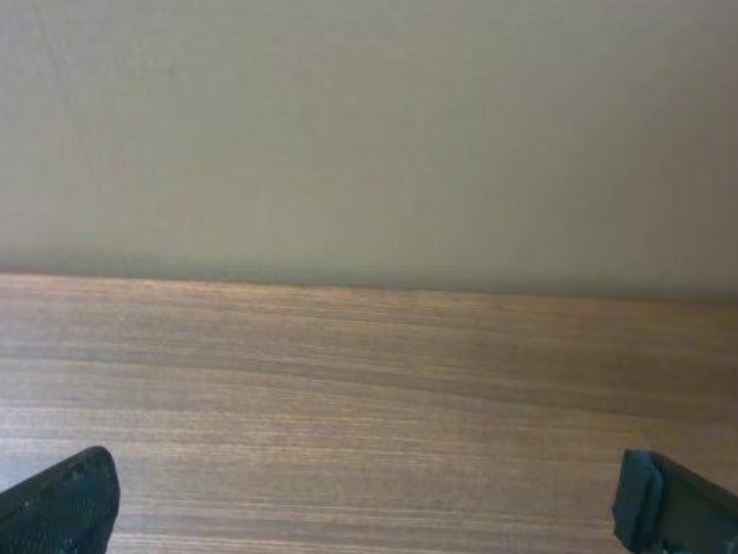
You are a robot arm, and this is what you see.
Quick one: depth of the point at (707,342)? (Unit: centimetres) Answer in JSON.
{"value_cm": 50.2}
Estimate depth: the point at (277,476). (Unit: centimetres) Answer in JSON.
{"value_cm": 38.3}
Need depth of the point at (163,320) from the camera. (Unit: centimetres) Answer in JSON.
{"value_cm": 47.4}
